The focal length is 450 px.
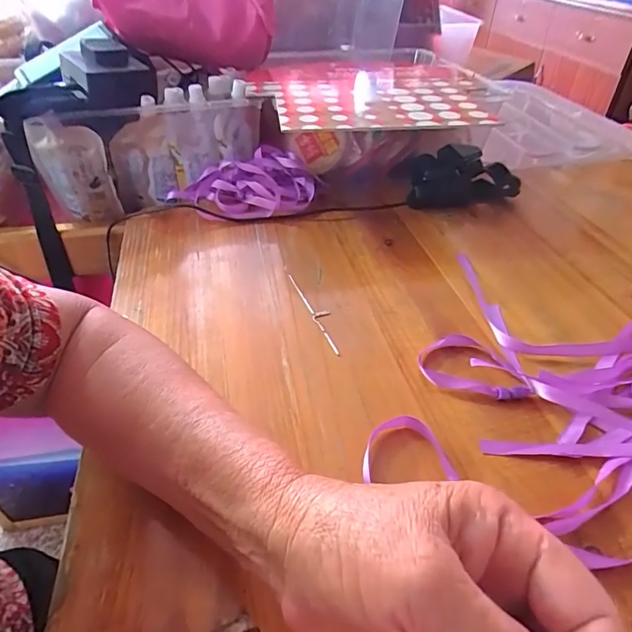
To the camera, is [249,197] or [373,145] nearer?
[249,197]

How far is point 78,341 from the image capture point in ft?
0.846

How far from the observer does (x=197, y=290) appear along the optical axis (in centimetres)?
41.0

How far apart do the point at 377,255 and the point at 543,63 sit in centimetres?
216.4

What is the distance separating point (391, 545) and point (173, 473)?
0.116 m

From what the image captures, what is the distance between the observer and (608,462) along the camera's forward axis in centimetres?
27.0

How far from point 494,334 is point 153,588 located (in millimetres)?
285

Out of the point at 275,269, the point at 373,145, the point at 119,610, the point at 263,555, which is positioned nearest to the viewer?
the point at 263,555

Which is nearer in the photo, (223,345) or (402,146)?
(223,345)

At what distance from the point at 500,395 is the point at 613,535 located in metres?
0.099

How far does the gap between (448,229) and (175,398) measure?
0.367 meters

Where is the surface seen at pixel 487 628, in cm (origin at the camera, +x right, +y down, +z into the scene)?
(4.8, 8.7, 12.6)

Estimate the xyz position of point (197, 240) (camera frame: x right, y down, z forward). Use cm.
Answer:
(-12.5, -7.9, 47.7)

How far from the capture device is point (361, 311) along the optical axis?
384 mm

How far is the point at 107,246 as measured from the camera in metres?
0.553

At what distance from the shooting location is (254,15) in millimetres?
590

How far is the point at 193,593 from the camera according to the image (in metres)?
0.226

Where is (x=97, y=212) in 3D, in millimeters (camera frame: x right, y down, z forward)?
(-282, -134, 581)

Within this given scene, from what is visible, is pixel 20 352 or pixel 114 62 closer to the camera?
pixel 20 352

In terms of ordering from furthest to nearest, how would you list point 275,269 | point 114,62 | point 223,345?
point 114,62 > point 275,269 > point 223,345

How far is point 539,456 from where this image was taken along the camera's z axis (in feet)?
0.915

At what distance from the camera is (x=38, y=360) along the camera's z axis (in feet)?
0.792

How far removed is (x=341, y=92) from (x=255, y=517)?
533 mm
